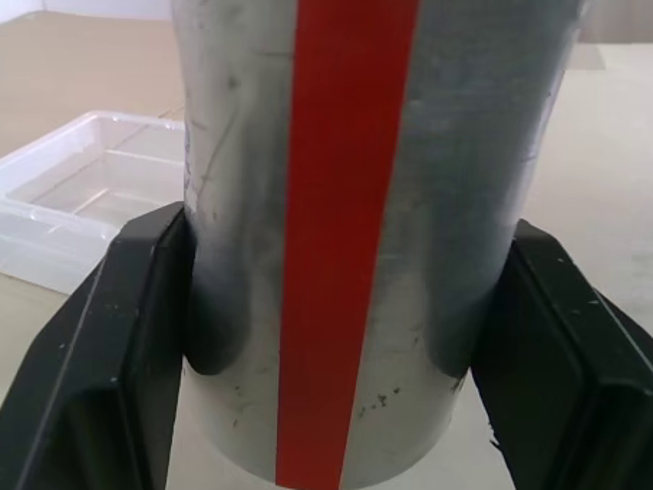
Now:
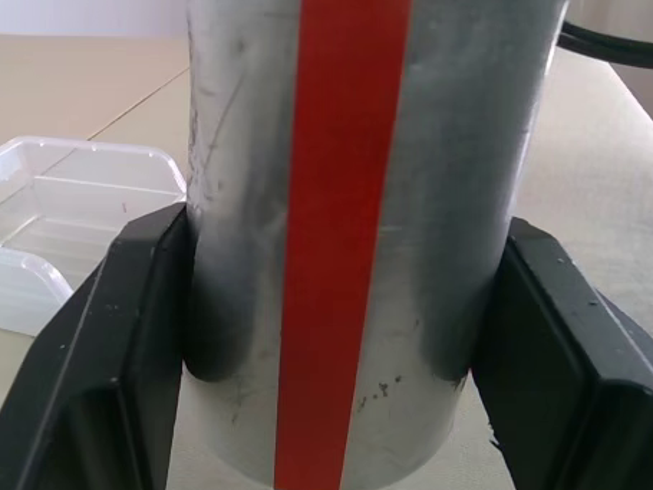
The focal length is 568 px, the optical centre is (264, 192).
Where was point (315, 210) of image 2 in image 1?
moved
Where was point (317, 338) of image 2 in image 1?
moved
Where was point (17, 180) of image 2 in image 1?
[90, 153]
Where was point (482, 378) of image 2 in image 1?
on the gripper
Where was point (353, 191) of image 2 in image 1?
moved
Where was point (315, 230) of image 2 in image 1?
moved
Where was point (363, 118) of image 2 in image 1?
moved
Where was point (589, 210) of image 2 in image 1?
out of view
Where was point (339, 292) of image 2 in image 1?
moved
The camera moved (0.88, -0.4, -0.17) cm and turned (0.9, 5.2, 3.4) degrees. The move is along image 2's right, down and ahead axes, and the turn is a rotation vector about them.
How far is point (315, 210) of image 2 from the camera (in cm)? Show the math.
Same point in image 1: it moved, so can't triangulate
Depth by eye ≈ 6.5 cm
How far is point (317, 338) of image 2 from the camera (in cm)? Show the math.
Same point in image 1: it moved, so can't triangulate
Depth by eye ≈ 7.3 cm
